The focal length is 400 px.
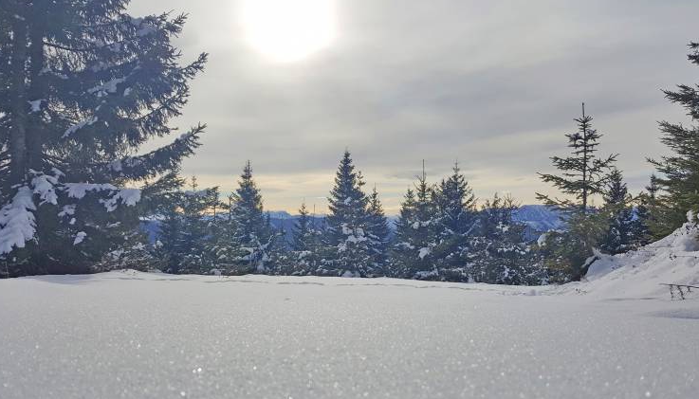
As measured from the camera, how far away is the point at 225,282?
521cm

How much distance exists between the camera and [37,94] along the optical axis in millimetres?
10262

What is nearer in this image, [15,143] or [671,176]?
[15,143]

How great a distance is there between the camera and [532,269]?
34.4 metres

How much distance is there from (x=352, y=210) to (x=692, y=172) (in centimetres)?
2379

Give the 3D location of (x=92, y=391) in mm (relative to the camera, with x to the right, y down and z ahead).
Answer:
(-670, 504, 1077)

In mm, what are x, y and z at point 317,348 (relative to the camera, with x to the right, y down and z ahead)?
(-119, 560, 1512)

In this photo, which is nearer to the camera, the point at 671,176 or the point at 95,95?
the point at 95,95

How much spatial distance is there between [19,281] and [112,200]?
19.4 feet

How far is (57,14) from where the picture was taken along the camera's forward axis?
33.3 feet

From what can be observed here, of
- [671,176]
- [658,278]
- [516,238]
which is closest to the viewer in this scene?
[658,278]

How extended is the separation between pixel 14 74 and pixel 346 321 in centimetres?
1163

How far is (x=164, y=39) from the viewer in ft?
38.9

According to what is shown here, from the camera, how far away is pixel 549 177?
1768 centimetres

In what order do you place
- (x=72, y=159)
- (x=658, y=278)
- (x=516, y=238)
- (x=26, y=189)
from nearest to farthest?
(x=658, y=278) < (x=26, y=189) < (x=72, y=159) < (x=516, y=238)

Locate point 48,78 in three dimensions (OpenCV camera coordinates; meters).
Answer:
(-7.51, -3.04, 10.41)

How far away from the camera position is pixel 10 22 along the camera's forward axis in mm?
9732

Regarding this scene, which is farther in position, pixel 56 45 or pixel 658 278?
pixel 56 45

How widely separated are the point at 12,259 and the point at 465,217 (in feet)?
97.4

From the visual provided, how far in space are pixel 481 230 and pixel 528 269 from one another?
16.8ft

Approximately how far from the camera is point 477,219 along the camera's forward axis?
34.9m

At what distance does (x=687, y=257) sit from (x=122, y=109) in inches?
493

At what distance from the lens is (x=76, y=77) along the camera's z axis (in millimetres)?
10860
